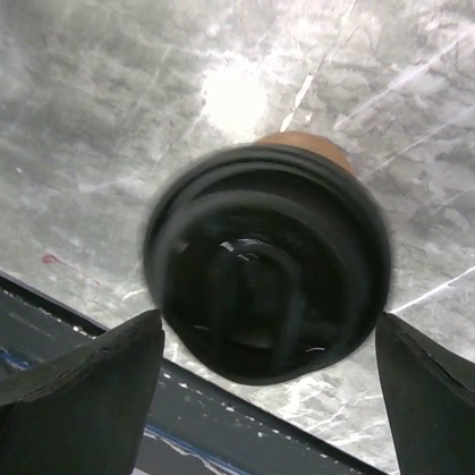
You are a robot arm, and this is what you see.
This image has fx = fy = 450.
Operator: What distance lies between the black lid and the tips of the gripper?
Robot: Approximately 1.9cm.
